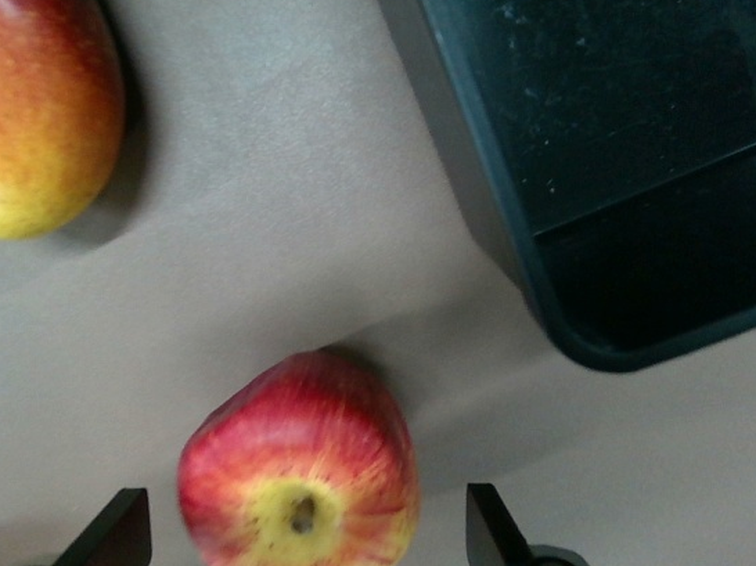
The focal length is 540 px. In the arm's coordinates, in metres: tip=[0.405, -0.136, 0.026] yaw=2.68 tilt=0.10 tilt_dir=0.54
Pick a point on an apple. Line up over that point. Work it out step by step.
Apple: at (298, 504)
Where the gripper would land: (311, 498)
Offset right in the picture: about -0.001 m
Offset up in the picture: about 0.012 m
Picture right, in the arm's axes = (cos(yaw), sin(yaw)) = (cos(2.68), sin(2.68)) = (-0.895, 0.445)
Picture up, in the arm's axes = (-sin(yaw), cos(yaw)) = (-0.445, -0.895)
Move = offset right * picture right + offset up * picture up = -0.001 * (-0.895, 0.445) + 0.012 * (-0.445, -0.895) = (-0.004, -0.011) m
Target = tip + move = (0.405, -0.136) + (-0.004, -0.011) = (0.401, -0.147) m
Distance to move = sqrt((-0.004)^2 + (-0.011)^2) = 0.012 m
Lined up before moving (within 0.02 m)? 0.012 < 0.02, so yes
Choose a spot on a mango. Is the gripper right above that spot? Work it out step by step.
Mango: at (9, 90)
Where the gripper would land: (311, 498)
Offset right in the picture: about -0.073 m
Offset up in the picture: about 0.119 m
Picture right, in the arm's axes = (cos(yaw), sin(yaw)) = (cos(2.68), sin(2.68)) = (-0.895, 0.445)
Picture up, in the arm's axes = (-sin(yaw), cos(yaw)) = (-0.445, -0.895)
Move = offset right * picture right + offset up * picture up = -0.073 * (-0.895, 0.445) + 0.119 * (-0.445, -0.895) = (0.012, -0.139) m
Target = tip + move = (0.405, -0.136) + (0.012, -0.139) = (0.417, -0.275) m
Distance to move = sqrt(0.012^2 + (-0.139)^2) = 0.140 m
Lined up (within 0.02 m)? 0.140 >= 0.02, so no
